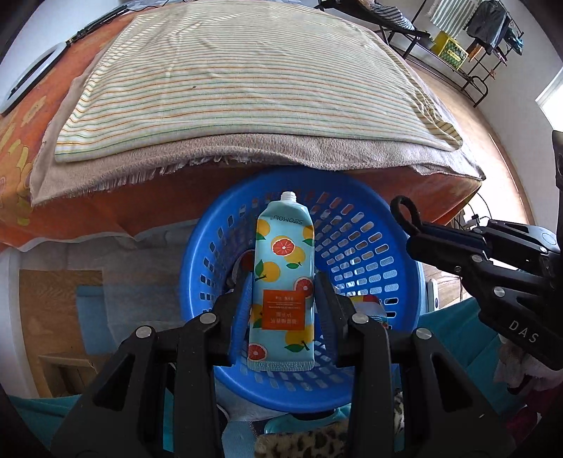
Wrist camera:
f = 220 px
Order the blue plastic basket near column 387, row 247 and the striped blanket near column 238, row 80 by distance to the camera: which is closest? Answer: the striped blanket
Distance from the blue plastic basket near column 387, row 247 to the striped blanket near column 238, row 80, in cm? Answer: 25.4 centimeters
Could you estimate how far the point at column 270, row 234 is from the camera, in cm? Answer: 12.5 centimeters
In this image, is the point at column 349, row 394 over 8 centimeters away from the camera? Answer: yes
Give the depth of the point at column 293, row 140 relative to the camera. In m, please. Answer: 0.162 meters
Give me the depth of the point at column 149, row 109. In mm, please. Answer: 144 millimeters
